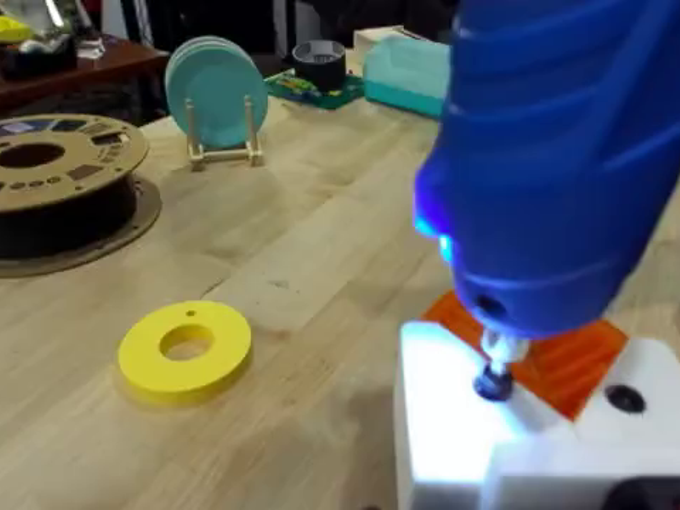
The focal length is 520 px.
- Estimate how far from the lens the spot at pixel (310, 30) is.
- 2562 mm.
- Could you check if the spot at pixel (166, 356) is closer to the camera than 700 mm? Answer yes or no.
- Yes
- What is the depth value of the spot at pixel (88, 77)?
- Approximately 1225 mm.
